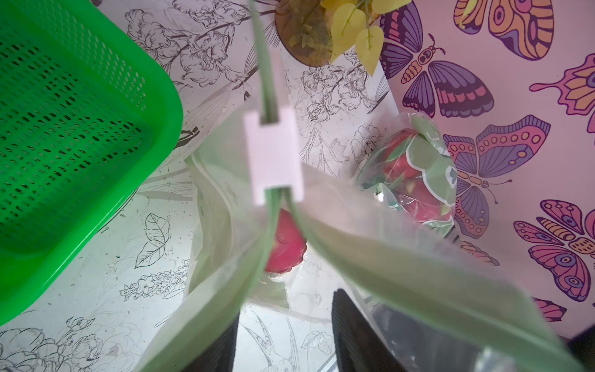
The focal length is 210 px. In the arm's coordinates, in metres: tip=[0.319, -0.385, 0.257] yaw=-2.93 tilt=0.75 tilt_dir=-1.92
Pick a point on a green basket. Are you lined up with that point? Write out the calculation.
Green basket: at (91, 105)
Going straight down, the gripper lands at: (215, 242)
Gap right in the image: about -0.157 m
Gap up in the image: about 0.167 m
Image right, in the arm's axes = (cos(yaw), sin(yaw)) = (cos(-2.93), sin(-2.93)) = (-0.978, -0.210)
Image up, in the arm's axes = (-sin(yaw), cos(yaw)) = (0.210, -0.978)
Move = gap right * image right + gap up * image up = -0.157 * (-0.978, -0.210) + 0.167 * (0.210, -0.978) = (0.189, -0.130) m
Goal = tip + move = (0.319, -0.385) + (0.189, -0.130) = (0.508, -0.515) m
Length of the move = sqrt(0.189^2 + (-0.130)^2) = 0.229 m
Lined up (within 0.02 m)? 0.229 >= 0.02, so no
